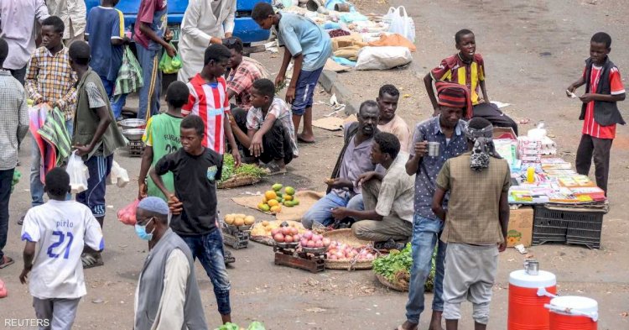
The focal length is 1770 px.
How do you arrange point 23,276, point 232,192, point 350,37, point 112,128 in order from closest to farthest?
point 23,276
point 112,128
point 232,192
point 350,37

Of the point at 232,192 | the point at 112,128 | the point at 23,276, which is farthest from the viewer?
the point at 232,192

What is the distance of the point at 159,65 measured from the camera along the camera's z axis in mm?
22098

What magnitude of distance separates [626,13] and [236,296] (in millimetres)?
23011

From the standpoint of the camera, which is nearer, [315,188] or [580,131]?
[315,188]

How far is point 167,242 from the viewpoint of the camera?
9591mm

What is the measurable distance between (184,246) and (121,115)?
44.0 feet

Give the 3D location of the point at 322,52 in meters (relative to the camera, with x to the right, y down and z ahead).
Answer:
(0.10, -1.36, 21.42)

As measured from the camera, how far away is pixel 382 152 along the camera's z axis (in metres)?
14.6

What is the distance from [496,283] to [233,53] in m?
6.33

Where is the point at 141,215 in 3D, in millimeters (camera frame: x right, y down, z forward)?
(-961, 279, 9814)

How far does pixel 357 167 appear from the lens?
1644 centimetres

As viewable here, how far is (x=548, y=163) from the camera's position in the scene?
18.1 meters

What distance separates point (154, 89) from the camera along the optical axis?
22.0 metres

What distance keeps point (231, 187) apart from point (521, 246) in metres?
4.29

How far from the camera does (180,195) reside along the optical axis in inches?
486

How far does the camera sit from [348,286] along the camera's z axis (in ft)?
47.3

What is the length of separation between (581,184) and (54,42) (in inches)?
204

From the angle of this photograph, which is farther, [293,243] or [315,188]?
[315,188]

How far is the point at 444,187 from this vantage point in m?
11.3

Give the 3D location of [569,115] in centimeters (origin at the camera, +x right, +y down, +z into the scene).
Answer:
(350, -68, 2431)

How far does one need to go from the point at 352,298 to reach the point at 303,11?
18518 millimetres

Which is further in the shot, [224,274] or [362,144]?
[362,144]
